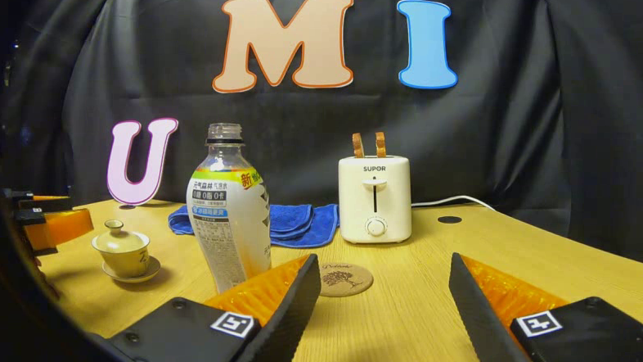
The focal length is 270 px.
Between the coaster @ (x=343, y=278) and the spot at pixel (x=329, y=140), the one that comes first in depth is the coaster @ (x=343, y=278).
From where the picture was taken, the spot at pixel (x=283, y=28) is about 0.58 m away.
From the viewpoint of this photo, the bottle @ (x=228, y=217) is 0.15 m away.
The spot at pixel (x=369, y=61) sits 0.60 m from the camera.
